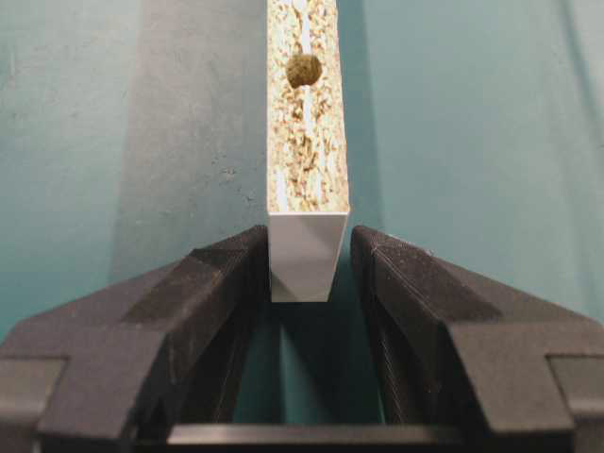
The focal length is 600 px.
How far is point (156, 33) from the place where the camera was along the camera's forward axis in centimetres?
20.1

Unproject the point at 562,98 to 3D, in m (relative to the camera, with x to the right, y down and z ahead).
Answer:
(0.088, -0.040, 0.194)

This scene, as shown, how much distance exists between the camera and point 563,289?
165 mm

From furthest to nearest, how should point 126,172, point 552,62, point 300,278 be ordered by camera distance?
1. point 552,62
2. point 126,172
3. point 300,278

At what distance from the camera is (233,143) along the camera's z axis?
0.183 metres

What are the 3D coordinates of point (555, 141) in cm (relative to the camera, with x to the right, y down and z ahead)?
(8.2, -2.5, 18.7)

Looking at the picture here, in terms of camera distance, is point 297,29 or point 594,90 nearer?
point 297,29

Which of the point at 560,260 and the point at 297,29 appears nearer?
the point at 297,29

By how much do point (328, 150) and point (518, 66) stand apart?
0.359ft

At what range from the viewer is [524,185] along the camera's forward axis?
17.9 cm

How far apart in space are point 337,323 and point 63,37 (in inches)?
5.18

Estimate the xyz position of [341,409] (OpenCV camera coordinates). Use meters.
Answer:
(0.012, 0.046, 0.149)

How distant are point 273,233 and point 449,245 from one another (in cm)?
6.0

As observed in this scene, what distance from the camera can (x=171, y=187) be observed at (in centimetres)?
17.6

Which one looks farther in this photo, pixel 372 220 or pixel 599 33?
pixel 599 33

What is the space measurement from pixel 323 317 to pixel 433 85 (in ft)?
0.284

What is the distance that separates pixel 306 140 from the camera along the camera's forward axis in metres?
0.122

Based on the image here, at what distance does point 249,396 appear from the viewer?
0.150 meters

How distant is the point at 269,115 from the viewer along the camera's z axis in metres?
0.125

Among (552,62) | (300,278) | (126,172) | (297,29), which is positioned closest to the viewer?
(297,29)

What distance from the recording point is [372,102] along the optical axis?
0.625 ft

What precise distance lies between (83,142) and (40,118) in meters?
0.017

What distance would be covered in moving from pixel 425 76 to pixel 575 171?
0.181 feet
